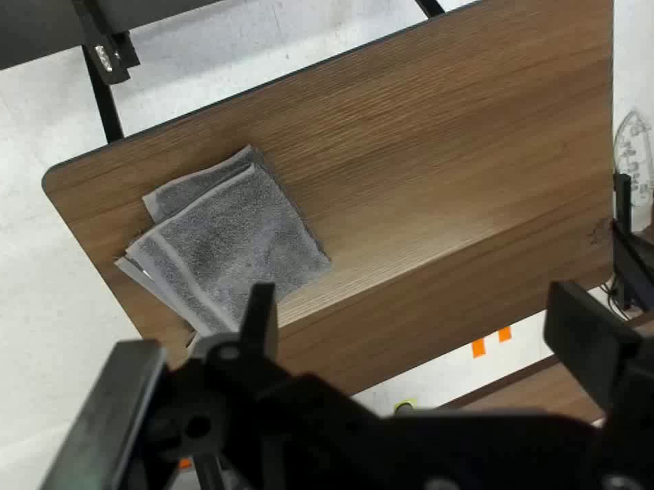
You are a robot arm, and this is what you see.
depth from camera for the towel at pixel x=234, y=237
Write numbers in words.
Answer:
Fifty-four centimetres.
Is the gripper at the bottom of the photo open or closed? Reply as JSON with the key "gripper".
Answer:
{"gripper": "open"}
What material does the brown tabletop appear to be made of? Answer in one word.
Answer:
Wood
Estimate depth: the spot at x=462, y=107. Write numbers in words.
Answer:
Fifty-five centimetres.
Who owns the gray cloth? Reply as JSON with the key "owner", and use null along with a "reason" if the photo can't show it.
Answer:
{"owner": null, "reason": "The photo can't show who owns the cloth."}
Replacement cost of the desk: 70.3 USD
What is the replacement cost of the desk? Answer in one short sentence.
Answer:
The replacement cost of the desk is 70.3 USD.
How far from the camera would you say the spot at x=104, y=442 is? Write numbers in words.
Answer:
Nine centimetres.
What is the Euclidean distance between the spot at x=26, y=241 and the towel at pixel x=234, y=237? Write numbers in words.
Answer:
Eighty-five centimetres.
